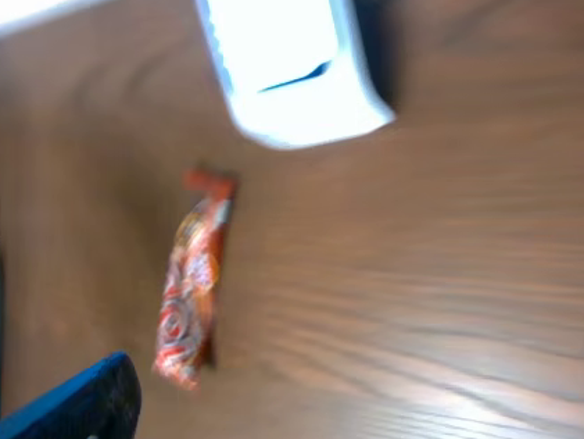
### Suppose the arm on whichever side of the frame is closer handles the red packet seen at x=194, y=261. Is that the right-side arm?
no

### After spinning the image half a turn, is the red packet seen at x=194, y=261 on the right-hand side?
yes

